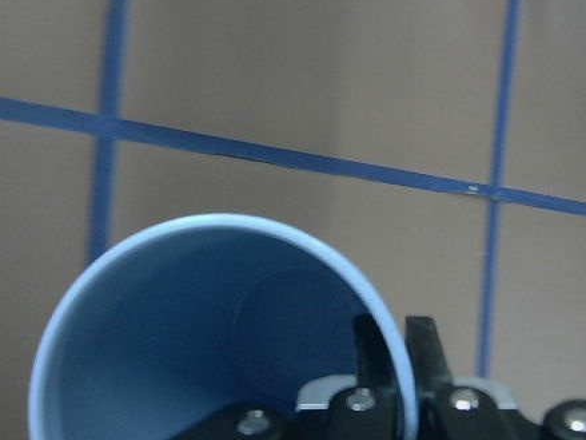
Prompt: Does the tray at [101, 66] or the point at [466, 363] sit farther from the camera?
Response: I'd need a view that shows the tray, and this one doesn't.

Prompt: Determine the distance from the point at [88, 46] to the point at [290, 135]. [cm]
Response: 11 cm

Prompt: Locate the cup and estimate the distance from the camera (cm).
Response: [182, 353], 20 cm

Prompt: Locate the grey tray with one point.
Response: No grey tray in view, so I can't say.

